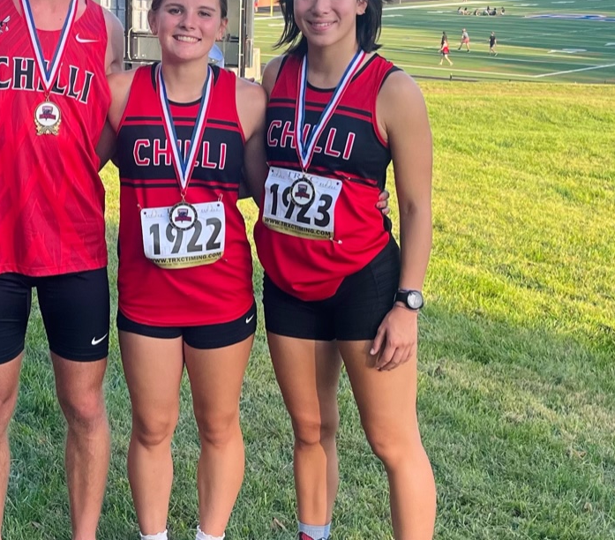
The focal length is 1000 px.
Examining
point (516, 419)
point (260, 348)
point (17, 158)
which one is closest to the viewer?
point (17, 158)

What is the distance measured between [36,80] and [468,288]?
189 inches

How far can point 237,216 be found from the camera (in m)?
2.95

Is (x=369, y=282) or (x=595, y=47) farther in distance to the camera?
(x=595, y=47)

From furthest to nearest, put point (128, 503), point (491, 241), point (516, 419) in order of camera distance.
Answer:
point (491, 241)
point (516, 419)
point (128, 503)

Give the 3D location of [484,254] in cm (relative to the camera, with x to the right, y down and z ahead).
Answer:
(140, -13, 815)

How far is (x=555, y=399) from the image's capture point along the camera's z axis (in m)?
5.11

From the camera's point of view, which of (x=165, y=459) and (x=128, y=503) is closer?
(x=165, y=459)

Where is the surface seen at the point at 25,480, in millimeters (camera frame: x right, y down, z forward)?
(-1106, 822, 3829)

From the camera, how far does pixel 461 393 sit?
199 inches

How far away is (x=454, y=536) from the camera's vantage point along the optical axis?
141 inches

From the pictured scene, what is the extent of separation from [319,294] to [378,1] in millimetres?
867

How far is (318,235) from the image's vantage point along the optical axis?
283 cm

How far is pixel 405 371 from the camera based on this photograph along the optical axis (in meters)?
2.95

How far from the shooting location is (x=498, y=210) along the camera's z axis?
9.95 meters

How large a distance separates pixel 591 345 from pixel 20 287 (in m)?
4.00

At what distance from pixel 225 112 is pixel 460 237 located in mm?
6011

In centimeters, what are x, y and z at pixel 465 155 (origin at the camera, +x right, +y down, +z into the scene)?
(208, -153, 1350)

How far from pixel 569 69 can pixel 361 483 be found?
3546cm

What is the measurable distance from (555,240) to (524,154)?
16.7 feet

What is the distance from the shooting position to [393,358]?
9.46ft

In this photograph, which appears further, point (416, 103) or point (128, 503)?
point (128, 503)

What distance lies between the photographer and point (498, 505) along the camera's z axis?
12.7 feet
